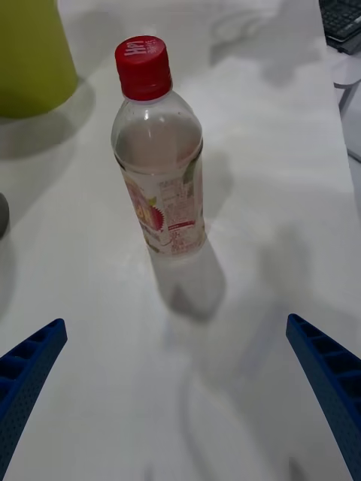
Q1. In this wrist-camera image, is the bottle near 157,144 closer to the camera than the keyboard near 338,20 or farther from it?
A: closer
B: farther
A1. A

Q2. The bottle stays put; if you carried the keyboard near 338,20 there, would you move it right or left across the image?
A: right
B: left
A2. B

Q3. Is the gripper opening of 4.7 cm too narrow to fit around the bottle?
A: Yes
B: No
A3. A

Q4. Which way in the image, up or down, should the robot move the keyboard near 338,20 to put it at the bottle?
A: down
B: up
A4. A

